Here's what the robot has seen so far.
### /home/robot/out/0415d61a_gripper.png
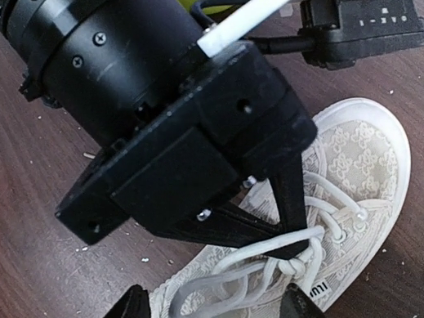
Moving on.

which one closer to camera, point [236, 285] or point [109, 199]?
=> Point [109, 199]
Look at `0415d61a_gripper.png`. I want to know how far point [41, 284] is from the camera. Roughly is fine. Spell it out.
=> One hundred eighty-three millimetres
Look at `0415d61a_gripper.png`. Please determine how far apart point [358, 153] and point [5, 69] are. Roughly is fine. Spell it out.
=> Three hundred ninety-six millimetres
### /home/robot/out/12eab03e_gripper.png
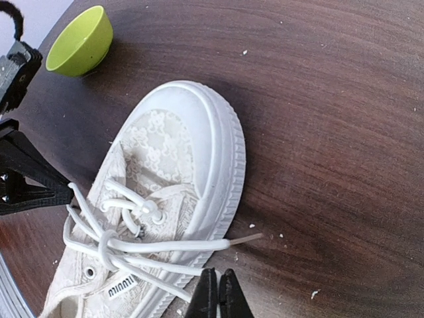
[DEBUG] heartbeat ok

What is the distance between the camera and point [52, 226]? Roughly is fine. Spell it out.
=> Two hundred fifteen millimetres
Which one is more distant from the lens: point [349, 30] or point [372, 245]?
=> Point [349, 30]
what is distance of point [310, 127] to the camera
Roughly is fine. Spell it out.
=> One hundred fifty-five millimetres
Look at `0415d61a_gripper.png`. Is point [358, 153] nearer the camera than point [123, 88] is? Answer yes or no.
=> No
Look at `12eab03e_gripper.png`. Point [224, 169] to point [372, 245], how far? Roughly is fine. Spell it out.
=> One hundred fifteen millimetres
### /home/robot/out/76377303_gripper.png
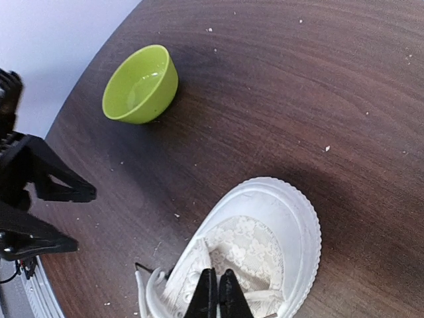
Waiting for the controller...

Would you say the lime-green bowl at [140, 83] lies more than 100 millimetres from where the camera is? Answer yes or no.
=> Yes
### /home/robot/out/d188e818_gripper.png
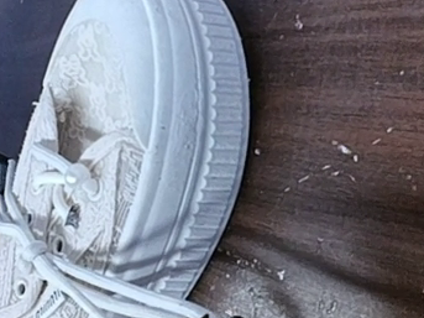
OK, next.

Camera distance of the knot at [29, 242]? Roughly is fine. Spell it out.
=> One hundred forty-nine millimetres
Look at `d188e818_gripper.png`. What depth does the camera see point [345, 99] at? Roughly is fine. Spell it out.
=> One hundred forty millimetres
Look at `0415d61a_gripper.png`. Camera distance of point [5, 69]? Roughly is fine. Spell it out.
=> Two hundred seventy-six millimetres
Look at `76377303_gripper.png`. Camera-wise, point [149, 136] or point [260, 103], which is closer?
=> Point [260, 103]
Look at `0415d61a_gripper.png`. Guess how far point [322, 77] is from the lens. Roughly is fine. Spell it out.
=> Two hundred thirty-seven millimetres
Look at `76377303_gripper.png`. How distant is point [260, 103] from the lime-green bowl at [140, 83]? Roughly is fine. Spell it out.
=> One hundred eighty millimetres
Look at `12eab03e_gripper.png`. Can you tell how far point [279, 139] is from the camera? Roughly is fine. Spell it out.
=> One hundred sixty-one millimetres
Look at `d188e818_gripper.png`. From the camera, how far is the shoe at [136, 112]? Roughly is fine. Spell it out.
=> One hundred thirty-eight millimetres
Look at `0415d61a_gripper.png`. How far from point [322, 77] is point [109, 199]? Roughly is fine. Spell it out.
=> Two hundred thirty-three millimetres
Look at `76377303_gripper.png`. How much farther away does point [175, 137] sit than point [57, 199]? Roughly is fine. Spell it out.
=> Seventy-nine millimetres
